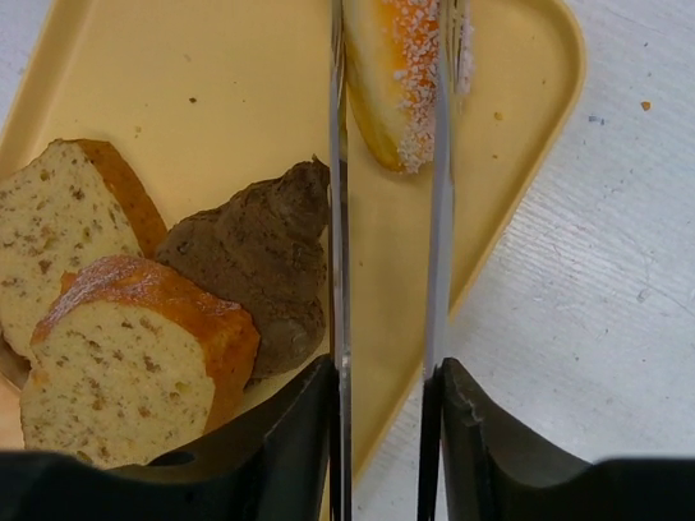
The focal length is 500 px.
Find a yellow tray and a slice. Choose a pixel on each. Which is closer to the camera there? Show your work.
Yellow tray: at (208, 92), depth ≈ 22.6 cm
Slice: at (143, 364), depth ≈ 16.8 cm
Depths: 16.8 < 22.6
Closer: slice
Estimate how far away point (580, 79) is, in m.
0.201
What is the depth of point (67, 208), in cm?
21.4
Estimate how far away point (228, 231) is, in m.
0.173
